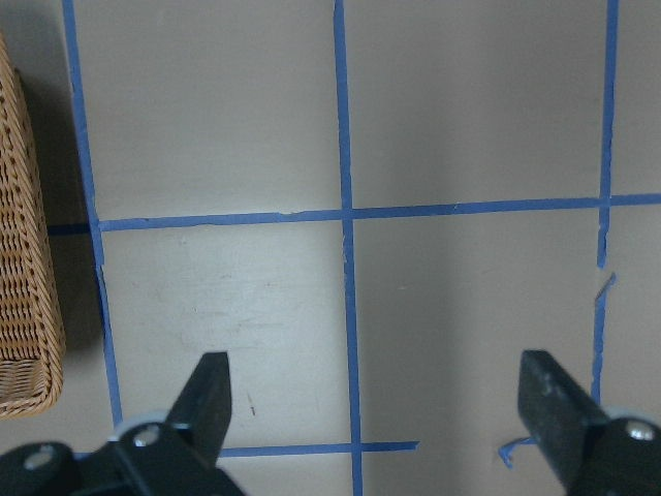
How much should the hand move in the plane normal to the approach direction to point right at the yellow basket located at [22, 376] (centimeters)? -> Left by 30.5 centimeters, down by 13.4 centimeters.
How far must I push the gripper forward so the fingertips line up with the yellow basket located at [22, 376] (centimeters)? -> Roughly 24.8 centimeters.
